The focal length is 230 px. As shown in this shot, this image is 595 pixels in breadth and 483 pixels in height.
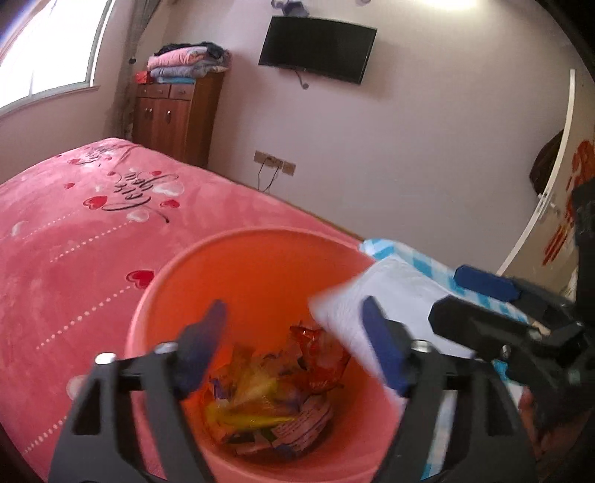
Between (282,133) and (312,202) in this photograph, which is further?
(312,202)

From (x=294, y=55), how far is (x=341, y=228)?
4.273ft

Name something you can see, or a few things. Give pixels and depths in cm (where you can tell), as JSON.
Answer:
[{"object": "dark wall-mounted television", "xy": [318, 48], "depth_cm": 104.5}, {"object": "pink heart-patterned blanket", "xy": [74, 230]}]

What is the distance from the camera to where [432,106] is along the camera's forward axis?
1019 millimetres

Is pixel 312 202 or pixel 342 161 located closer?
pixel 342 161

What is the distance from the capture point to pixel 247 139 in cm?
165.5

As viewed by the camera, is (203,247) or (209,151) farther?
(209,151)

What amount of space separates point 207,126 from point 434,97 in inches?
67.67

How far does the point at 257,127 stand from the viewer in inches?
61.99

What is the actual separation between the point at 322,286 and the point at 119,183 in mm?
786

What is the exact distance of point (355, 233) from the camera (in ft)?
5.427

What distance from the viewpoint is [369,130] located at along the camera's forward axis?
1277mm

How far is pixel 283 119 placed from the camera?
146.8cm

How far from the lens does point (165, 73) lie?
1.210m

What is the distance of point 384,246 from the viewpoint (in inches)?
20.77

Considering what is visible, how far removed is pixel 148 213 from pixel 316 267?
52.7 cm

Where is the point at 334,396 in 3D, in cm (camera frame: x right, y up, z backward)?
(4.9, -18.8, -22.9)

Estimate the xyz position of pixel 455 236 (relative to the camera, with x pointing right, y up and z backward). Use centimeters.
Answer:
(113.9, 4.2, -131.7)
